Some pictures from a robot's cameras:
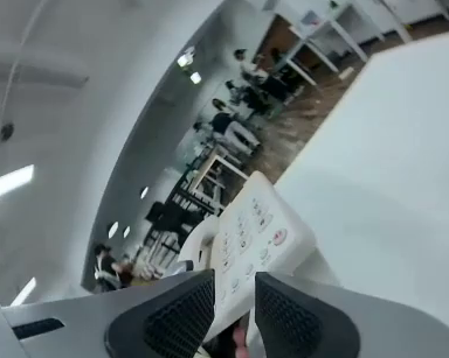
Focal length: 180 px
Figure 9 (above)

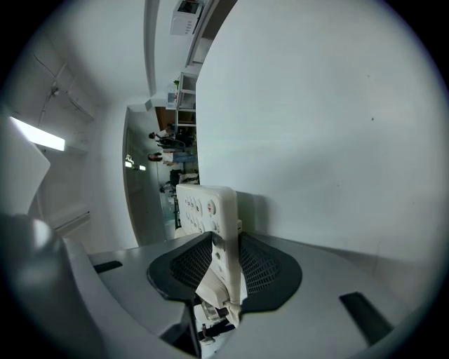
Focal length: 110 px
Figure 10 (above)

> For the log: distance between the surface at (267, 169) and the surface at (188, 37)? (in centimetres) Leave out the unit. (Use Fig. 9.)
227
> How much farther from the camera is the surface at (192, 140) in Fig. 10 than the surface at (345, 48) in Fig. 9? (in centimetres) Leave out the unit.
153
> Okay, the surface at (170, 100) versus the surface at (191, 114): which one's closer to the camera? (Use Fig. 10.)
surface at (170, 100)
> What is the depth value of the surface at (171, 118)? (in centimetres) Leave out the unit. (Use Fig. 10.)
324
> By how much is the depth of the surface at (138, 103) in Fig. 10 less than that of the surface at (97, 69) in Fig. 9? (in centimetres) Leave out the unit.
52
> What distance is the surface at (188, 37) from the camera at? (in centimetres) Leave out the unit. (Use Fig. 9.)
219
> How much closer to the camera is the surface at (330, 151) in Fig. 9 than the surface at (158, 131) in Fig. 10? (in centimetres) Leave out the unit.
347
